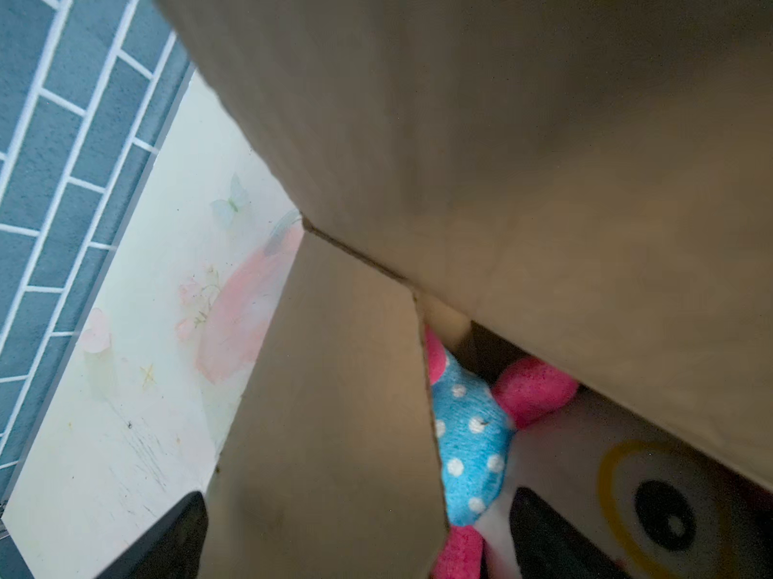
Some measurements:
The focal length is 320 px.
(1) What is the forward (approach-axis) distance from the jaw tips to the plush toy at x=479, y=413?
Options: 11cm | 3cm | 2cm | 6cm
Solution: 6cm
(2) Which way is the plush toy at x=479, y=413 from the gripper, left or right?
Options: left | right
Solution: right
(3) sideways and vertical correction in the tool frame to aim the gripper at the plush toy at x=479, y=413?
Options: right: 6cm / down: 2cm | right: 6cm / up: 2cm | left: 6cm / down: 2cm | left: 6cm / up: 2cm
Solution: right: 6cm / down: 2cm
